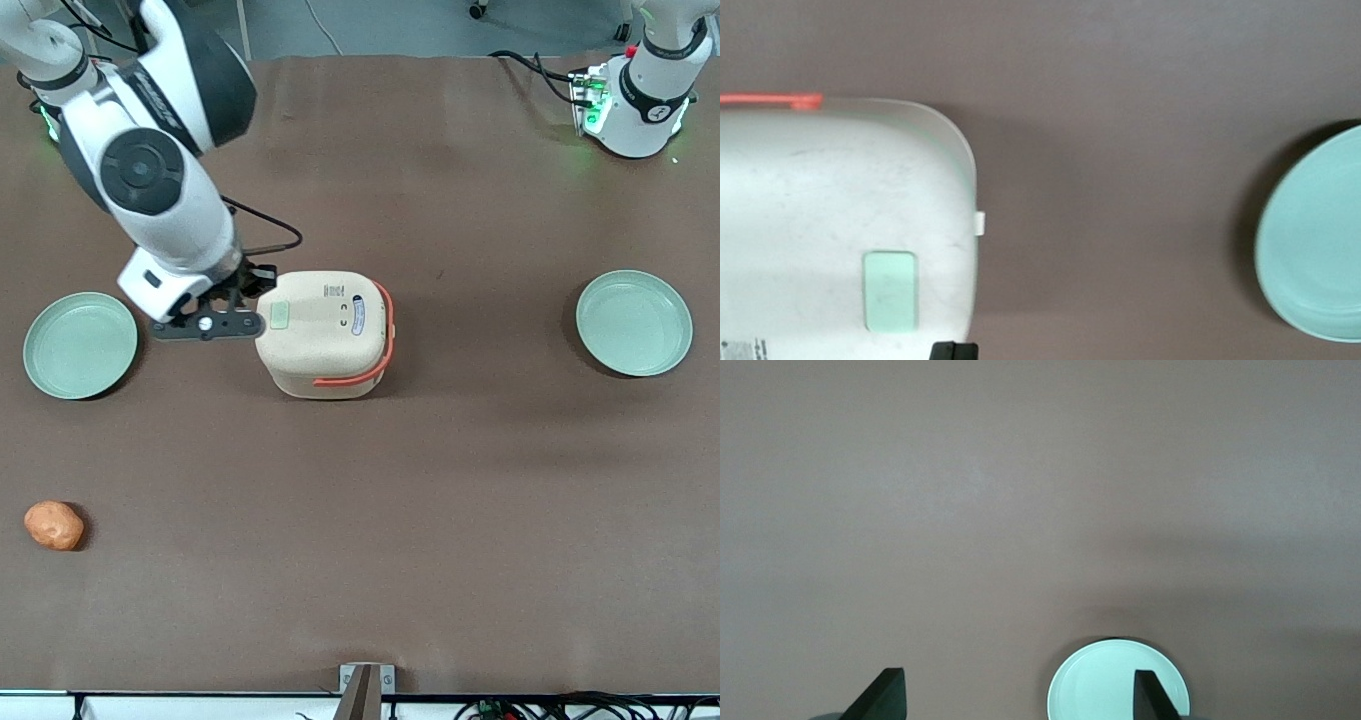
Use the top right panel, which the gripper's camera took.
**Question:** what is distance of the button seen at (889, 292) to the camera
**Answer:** 23.5 cm

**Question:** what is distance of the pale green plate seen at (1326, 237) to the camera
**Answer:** 41.0 cm

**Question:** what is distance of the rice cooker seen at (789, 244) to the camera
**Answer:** 22.6 cm

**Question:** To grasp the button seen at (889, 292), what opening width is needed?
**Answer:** 2.7 cm

